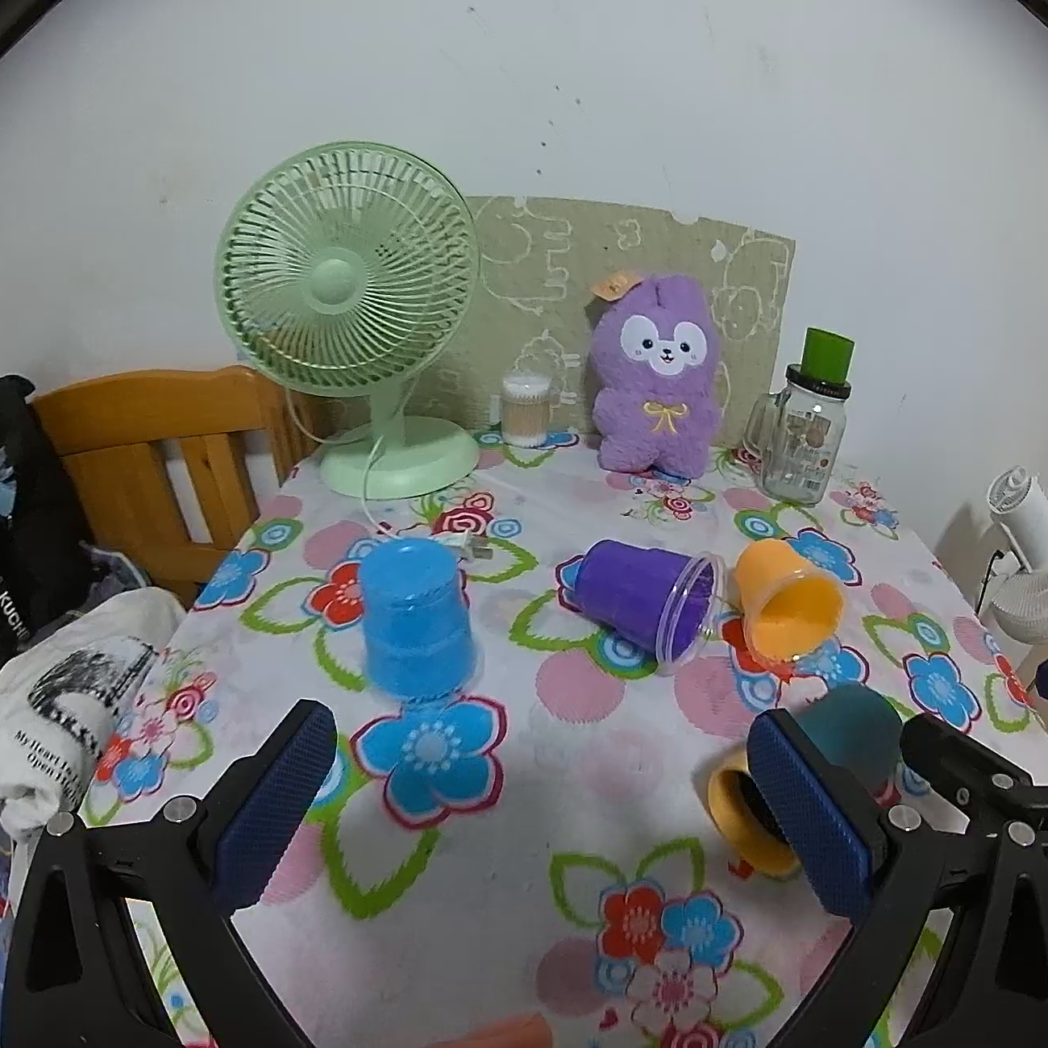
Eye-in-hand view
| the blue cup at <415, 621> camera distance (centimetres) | 24 |
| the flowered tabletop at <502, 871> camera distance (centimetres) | 20 |
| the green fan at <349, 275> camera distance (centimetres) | 29 |
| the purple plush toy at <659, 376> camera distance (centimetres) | 46 |
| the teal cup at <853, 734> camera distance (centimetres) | 20 |
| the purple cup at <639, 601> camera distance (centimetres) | 28 |
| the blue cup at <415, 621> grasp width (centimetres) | 6 |
